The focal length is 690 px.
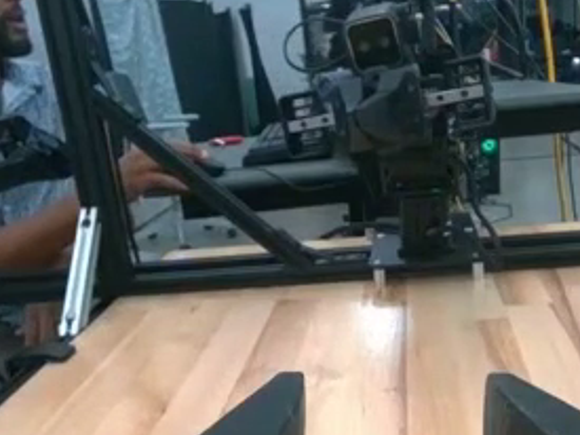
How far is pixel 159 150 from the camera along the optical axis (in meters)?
0.777

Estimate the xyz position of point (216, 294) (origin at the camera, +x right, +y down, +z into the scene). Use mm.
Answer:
(-79, 85, 754)

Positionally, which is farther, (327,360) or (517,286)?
(517,286)

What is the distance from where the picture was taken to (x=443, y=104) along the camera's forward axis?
22.12 inches

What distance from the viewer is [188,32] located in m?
3.561

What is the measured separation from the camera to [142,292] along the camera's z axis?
807 millimetres

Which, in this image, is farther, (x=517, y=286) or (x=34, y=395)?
(x=517, y=286)

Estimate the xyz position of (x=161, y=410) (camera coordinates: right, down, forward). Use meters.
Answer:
(-0.096, 0.145, 0.510)

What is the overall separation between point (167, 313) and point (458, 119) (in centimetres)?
35.3

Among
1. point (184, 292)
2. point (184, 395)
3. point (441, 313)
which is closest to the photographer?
point (184, 395)

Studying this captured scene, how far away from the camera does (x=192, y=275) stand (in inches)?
31.15

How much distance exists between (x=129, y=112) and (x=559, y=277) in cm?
49.0

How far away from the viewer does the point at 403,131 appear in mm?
559

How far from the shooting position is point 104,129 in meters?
0.793

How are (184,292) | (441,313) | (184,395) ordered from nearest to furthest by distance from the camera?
(184,395)
(441,313)
(184,292)

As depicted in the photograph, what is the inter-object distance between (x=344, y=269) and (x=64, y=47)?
37.9cm

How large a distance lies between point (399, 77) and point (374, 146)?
64mm

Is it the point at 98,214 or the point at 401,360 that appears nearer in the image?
the point at 401,360

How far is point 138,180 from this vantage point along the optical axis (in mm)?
871

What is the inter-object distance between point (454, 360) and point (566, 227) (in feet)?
1.135

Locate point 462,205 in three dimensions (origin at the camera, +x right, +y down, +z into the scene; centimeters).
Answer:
(19.7, -1.2, 77.2)

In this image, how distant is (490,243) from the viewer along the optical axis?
2.485 ft

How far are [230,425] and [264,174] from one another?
107.7cm
